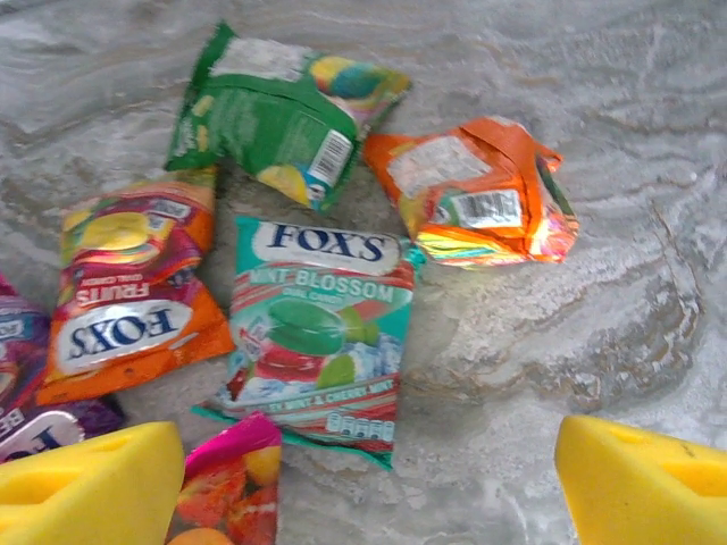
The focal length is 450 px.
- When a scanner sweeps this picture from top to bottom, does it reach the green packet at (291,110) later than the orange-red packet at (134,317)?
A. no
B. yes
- A.
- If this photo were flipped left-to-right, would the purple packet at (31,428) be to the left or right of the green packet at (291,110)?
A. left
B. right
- B.
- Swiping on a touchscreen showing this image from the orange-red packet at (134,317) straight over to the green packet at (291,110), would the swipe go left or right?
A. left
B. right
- B.
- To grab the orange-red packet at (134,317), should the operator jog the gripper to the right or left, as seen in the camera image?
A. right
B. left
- B.
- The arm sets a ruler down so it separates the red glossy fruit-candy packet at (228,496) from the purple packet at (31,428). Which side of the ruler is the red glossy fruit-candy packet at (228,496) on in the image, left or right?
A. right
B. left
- A.
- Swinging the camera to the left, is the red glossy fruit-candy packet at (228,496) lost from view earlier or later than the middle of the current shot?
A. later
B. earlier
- A.
